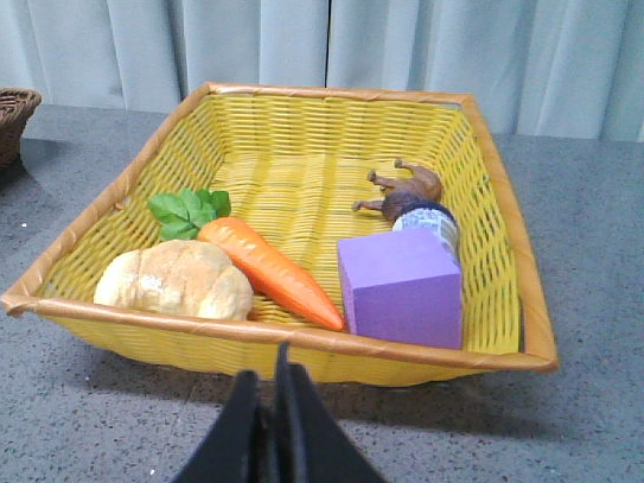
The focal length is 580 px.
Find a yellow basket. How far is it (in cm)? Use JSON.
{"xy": [292, 151], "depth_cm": 63.1}
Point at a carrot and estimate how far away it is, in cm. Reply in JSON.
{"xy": [191, 214], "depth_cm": 45.3}
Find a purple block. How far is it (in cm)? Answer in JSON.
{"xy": [400, 275], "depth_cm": 32.8}
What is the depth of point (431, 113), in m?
0.598
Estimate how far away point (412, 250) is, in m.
0.349
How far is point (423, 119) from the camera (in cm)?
60.1
